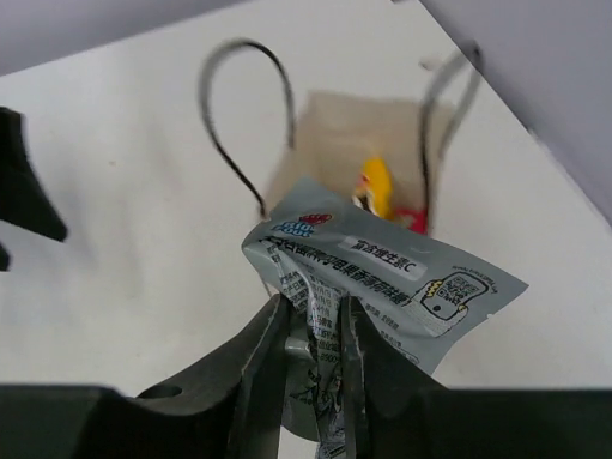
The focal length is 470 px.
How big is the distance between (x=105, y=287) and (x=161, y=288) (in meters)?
0.06

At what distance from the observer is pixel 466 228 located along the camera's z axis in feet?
1.62

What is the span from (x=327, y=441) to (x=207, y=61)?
0.66 meters

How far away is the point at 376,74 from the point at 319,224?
1.752ft

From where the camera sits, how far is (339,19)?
721 millimetres

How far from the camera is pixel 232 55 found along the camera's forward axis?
27.79 inches

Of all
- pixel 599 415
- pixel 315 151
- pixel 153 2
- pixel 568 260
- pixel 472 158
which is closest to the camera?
pixel 599 415

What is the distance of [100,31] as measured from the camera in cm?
78.8

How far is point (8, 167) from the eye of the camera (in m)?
0.44

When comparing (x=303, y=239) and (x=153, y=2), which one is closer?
(x=303, y=239)

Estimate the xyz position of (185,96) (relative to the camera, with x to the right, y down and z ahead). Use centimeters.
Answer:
(-16.7, -18.3, 67.1)

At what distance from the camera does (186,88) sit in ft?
2.23

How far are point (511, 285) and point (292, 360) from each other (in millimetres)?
81

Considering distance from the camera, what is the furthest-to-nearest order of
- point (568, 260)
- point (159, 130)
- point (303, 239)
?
1. point (159, 130)
2. point (568, 260)
3. point (303, 239)

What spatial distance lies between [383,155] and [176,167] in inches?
13.19

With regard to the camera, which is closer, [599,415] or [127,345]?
[599,415]

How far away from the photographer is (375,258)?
15.7 cm

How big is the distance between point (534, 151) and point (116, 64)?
1.981 ft

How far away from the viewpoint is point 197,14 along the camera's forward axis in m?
0.81

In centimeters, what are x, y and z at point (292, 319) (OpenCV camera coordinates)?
(-0.4, 2.6, 13.4)

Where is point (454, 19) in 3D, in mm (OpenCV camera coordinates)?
(211, -297, 666)

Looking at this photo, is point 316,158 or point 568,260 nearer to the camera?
point 316,158

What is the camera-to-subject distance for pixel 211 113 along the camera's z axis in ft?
2.12
